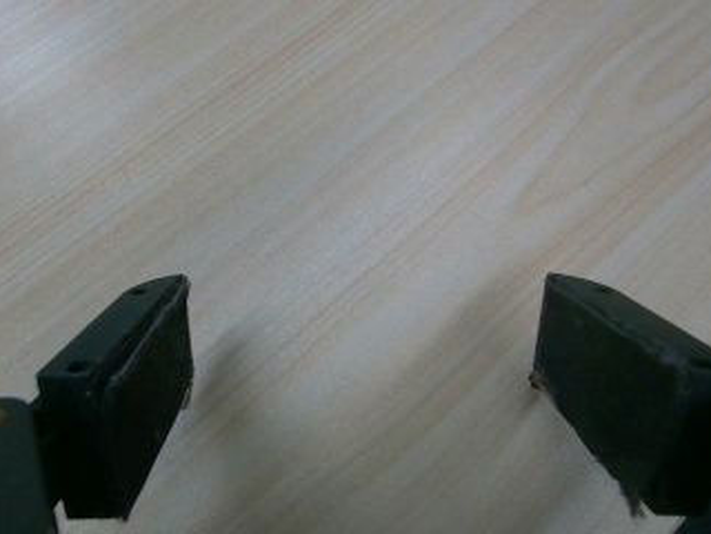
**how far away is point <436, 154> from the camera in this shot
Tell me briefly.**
Maybe 13.3 cm.

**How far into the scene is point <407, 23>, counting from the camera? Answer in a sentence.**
It's about 15.0 cm away.

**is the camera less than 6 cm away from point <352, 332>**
Nope.

